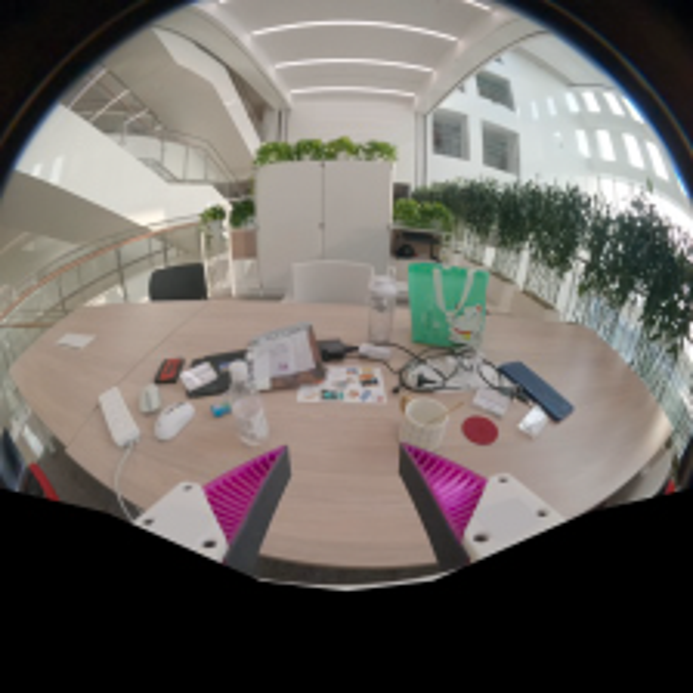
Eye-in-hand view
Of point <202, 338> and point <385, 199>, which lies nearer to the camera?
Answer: point <202, 338>
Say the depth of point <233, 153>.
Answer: 4.43 meters
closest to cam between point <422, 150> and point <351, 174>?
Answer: point <351, 174>
